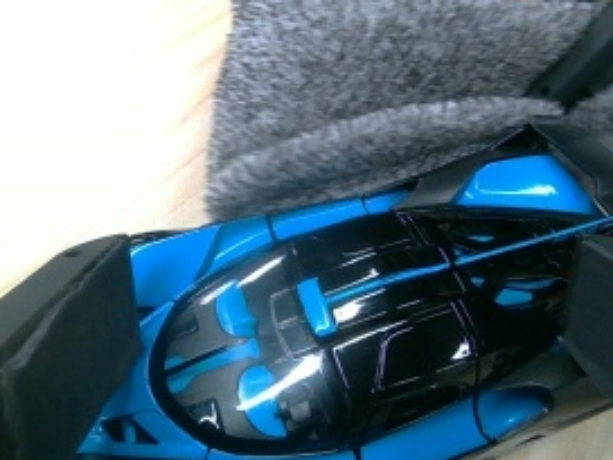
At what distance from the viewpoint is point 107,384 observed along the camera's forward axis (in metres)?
0.076

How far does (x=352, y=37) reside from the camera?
0.130 m

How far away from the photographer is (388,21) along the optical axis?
130 mm

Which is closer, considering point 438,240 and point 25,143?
point 438,240

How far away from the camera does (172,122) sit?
0.548ft

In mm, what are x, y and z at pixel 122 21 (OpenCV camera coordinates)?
(-75, -86, 198)

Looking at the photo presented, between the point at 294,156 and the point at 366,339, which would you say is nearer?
the point at 366,339

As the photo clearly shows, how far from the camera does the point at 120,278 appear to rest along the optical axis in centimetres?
8.0

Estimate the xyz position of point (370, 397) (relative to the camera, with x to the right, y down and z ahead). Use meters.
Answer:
(0.011, 0.030, 0.087)

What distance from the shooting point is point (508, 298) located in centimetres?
9.8

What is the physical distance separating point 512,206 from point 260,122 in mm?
67

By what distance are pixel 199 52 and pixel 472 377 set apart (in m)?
0.157

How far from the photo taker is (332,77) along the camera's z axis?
0.131 m

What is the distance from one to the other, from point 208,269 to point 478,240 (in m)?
0.058

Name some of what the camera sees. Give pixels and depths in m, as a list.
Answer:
- cloth (388, 82): 0.133 m

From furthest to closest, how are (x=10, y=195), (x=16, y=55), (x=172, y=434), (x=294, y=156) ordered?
(x=16, y=55), (x=10, y=195), (x=294, y=156), (x=172, y=434)

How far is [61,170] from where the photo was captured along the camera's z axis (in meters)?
0.151

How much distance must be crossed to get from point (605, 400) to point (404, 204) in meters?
0.056
